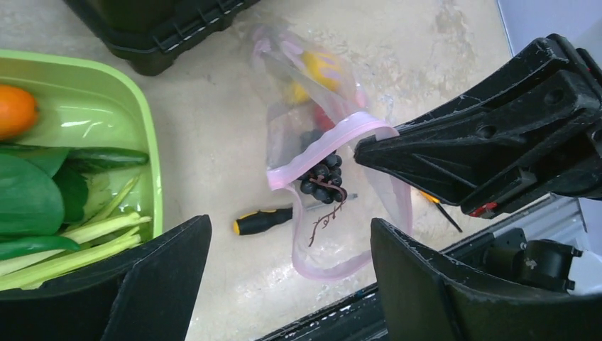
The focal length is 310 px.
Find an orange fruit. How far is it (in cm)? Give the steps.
Pixel: (18, 101)
Edge pixels: (19, 88), (19, 134)
Span in the image = 134 − 88 = 46 px
Real span ≈ 4.9 cm
Depth = focal length × real span / span in the image = 310 × 4.9 / 46 = 33.0 cm
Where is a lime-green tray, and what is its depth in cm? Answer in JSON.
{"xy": [94, 111], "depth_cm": 37.7}
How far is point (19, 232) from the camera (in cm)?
28.5
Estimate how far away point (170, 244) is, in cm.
10.4
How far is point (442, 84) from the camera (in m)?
0.58
